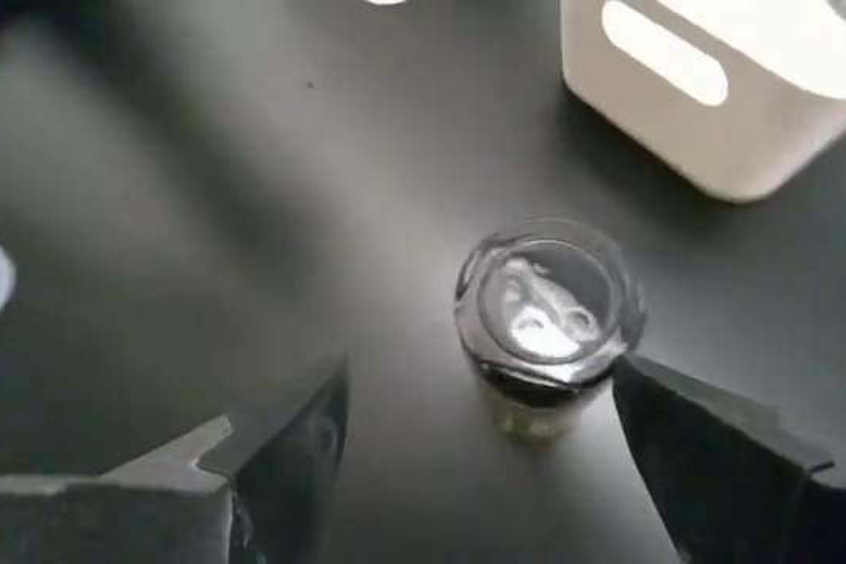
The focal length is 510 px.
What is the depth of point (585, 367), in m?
0.110
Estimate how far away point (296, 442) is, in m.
0.075
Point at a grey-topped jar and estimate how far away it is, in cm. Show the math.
Position in the image: (550, 314)
Opposite edges: (471, 356), (638, 287)
Apparent span = √((638 - 471)² + (356 - 287)²) = 181 px
Physical span ≈ 4.1 cm
Distance = focal length × physical span / apparent span = 510 × 4.1 / 181 = 11.6 cm
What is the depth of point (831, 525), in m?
0.055
